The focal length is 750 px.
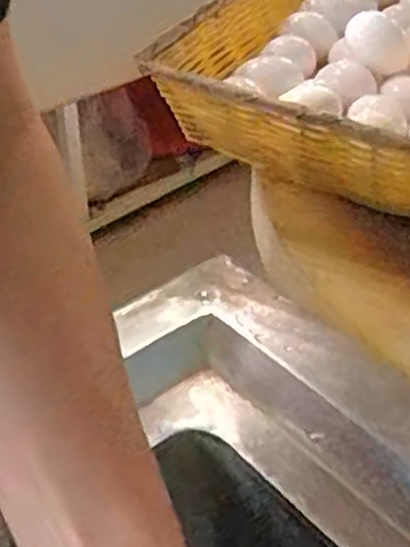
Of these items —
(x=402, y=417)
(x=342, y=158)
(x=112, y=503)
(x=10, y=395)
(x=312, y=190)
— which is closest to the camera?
(x=112, y=503)

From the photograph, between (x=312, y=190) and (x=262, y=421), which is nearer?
(x=262, y=421)

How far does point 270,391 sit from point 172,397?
49mm

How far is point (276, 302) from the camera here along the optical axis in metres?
0.42

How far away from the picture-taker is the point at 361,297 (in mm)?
422

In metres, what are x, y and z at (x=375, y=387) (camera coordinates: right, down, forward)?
(0.084, 0.055, 0.367)

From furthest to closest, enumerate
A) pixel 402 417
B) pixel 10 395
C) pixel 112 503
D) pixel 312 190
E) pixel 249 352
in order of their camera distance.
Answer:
pixel 312 190 → pixel 249 352 → pixel 402 417 → pixel 10 395 → pixel 112 503

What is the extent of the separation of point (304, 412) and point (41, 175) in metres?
0.16

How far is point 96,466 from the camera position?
274 mm

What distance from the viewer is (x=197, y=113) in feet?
1.60

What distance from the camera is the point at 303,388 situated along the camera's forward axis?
1.199 feet

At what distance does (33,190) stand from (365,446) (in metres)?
0.18

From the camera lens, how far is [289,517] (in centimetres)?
34.9

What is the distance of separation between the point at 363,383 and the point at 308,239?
0.397 feet

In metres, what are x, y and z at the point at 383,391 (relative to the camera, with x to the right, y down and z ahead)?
(0.087, 0.057, 0.365)

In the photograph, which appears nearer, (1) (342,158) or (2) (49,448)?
(2) (49,448)

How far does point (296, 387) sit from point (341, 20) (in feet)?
1.26

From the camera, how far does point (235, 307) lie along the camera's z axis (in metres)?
0.41

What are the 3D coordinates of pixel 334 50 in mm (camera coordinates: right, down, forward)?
(106, -184, 603)

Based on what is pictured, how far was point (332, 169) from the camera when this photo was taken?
45.7cm

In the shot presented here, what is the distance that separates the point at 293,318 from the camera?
0.41 meters

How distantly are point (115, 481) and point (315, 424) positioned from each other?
0.12m

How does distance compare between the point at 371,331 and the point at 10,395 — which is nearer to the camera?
the point at 10,395
